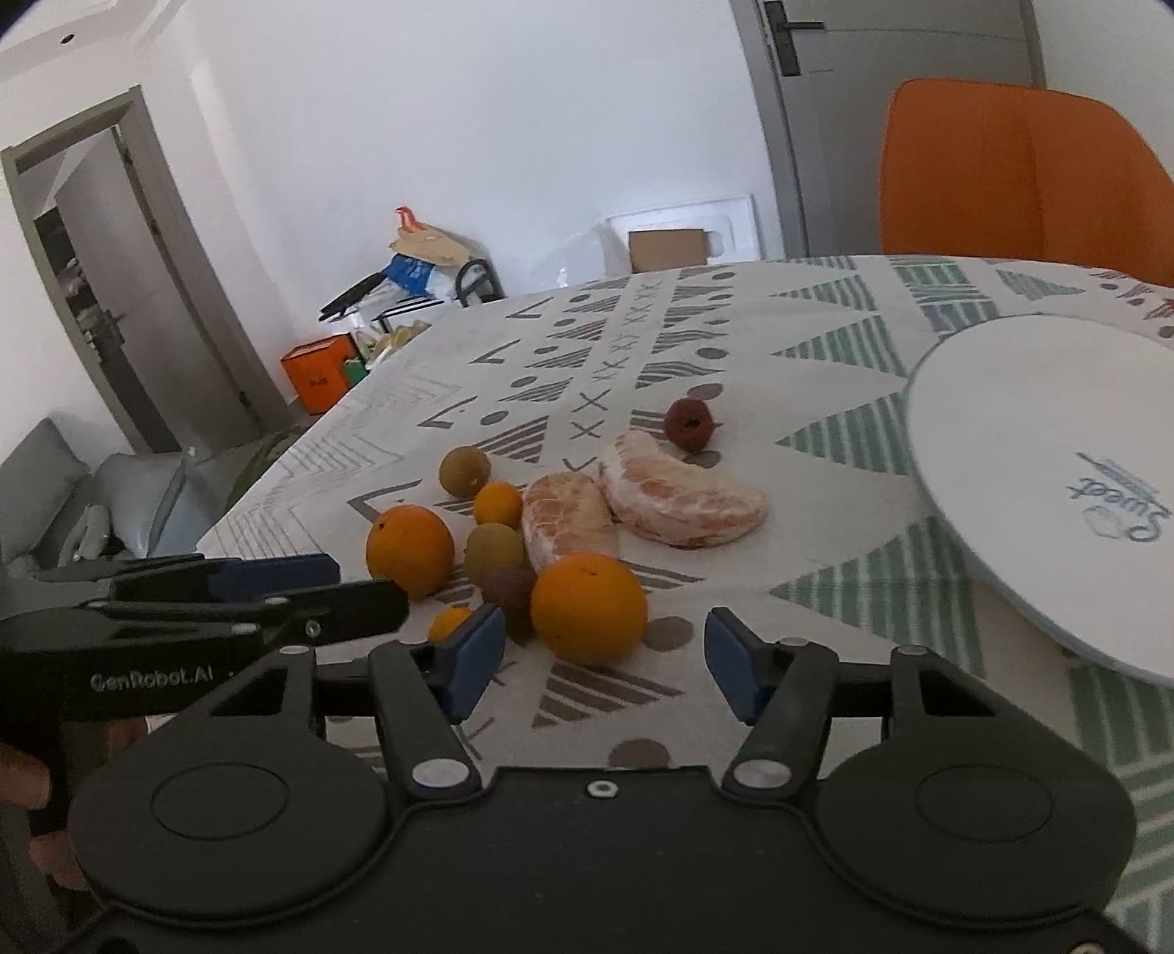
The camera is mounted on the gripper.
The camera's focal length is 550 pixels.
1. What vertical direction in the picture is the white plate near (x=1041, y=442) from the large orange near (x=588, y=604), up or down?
Up.
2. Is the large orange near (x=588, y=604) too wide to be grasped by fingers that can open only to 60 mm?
No.
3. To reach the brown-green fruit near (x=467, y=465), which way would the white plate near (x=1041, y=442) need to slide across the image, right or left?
Left.
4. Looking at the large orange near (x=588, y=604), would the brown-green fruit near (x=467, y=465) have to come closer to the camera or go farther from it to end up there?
Closer.
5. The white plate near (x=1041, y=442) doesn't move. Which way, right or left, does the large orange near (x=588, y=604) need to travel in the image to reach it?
Right.
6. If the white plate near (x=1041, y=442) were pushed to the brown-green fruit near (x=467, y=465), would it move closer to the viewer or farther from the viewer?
Farther.
